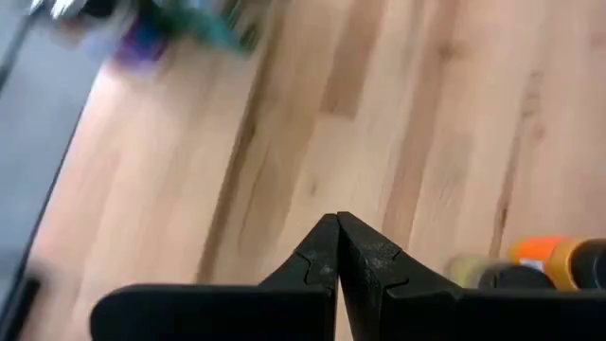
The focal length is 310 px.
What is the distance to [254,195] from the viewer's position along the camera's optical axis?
0.36 metres

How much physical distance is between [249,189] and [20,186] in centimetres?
158.4

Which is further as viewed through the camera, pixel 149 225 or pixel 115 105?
pixel 115 105

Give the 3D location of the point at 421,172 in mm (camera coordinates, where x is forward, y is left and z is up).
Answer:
(335, -127, 0)

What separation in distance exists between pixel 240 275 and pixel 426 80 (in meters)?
0.31

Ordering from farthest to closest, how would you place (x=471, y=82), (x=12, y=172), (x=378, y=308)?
(x=12, y=172)
(x=471, y=82)
(x=378, y=308)

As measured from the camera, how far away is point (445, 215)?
0.32 m

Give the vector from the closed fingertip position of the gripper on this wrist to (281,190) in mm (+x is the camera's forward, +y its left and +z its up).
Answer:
(245, 37, -2)

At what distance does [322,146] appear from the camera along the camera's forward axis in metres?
0.36

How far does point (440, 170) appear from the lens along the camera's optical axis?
0.33m

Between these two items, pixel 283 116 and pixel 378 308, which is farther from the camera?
pixel 283 116

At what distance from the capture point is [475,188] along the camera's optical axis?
1.059 ft

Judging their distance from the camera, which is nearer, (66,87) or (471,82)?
(471,82)

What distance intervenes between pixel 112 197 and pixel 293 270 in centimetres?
33.9

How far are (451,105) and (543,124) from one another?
9.6 centimetres

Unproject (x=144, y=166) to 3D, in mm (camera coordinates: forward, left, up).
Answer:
(334, 176, 7)

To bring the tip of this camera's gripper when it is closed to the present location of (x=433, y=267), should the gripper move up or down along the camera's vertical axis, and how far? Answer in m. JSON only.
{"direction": "down", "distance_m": 0.079}

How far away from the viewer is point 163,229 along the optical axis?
0.32 metres

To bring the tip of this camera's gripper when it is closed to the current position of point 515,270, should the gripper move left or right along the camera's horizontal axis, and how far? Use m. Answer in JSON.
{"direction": "right", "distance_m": 0.142}

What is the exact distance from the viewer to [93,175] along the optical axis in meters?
0.34

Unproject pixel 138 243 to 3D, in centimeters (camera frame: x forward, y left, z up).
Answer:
(31.7, 17.3, -7.4)

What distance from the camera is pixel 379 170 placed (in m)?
0.34

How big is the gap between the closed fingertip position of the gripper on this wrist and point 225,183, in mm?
230

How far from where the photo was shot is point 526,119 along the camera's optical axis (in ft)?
1.08

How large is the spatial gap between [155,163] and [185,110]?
2.62 inches

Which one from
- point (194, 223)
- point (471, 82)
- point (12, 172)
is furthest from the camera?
point (12, 172)

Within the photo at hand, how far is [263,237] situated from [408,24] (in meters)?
0.31
